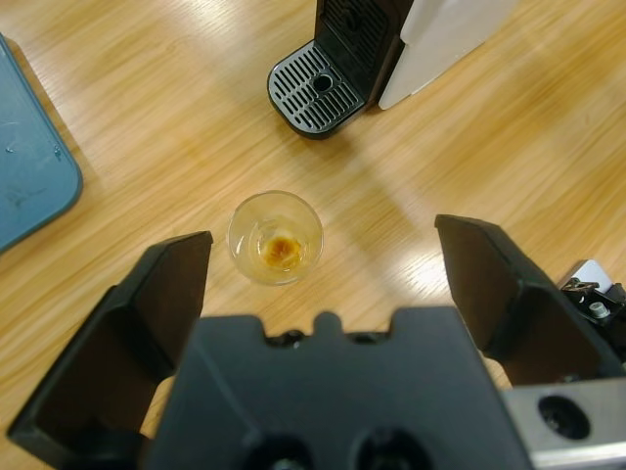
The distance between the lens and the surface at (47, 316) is 26.8 centimeters.
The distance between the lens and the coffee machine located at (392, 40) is 21.2 centimeters.
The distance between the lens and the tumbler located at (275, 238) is 29.6 centimeters.
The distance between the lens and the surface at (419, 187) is 31.8 centimeters.
